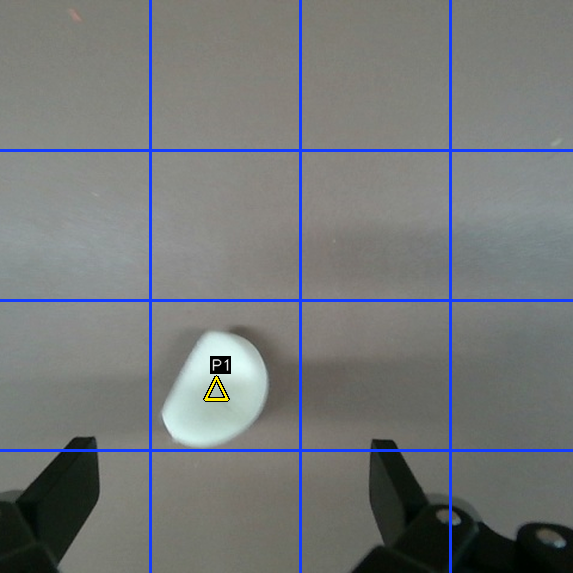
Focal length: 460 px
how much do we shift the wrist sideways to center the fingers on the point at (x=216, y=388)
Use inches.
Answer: Estimate: 0.6 inches to the left.
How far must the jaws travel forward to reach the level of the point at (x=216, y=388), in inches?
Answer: Still 3.6 inches.
